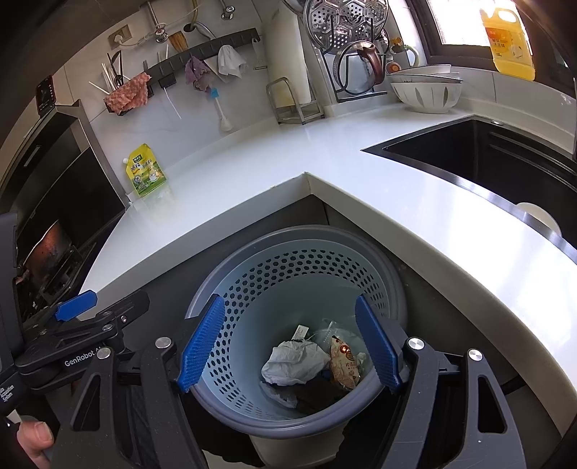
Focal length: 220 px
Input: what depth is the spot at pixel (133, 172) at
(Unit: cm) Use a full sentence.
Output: The camera sees the spot at pixel (133, 172) at a depth of 64.1 centimeters.
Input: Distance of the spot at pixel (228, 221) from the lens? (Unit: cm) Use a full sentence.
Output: The distance from the camera to the spot at pixel (228, 221) is 29.5 centimeters.
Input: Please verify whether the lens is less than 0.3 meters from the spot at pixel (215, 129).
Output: nope
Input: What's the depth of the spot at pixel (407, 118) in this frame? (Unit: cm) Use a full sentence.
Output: The spot at pixel (407, 118) appears at a camera distance of 40.5 centimeters.
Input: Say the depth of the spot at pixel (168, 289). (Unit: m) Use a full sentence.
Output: From where the picture was taken, the spot at pixel (168, 289) is about 0.310 meters away.
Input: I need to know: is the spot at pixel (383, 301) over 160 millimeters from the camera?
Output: yep
